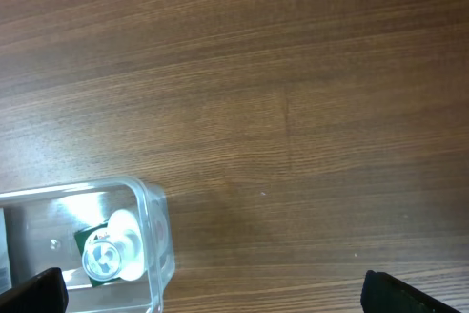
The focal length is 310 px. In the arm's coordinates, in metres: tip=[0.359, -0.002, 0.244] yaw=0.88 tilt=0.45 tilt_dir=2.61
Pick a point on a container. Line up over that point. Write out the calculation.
Container: pixel (51, 211)
Where the gripper would land: (240, 205)
Gap right in the picture ≈ -0.230 m
Gap up in the picture ≈ -0.010 m
Picture right, in the arm's axes = (cos(yaw), sin(yaw)) = (cos(0.88), sin(0.88)) = (0.637, 0.771)
Picture up, in the arm's axes = (-sin(yaw), cos(yaw)) = (-0.771, 0.637)
Move = gap right × picture right + gap up × picture up = -0.230 × (0.637, 0.771) + (-0.010) × (-0.771, 0.637) = (-0.139, -0.184) m
Target = tip + move = (0.359, -0.002) + (-0.139, -0.184) = (0.220, -0.186) m
Distance to move = √((-0.139)² + (-0.184)²) = 0.231 m
Lined up already (within 0.02 m)? 0.231 ≥ 0.02, so no
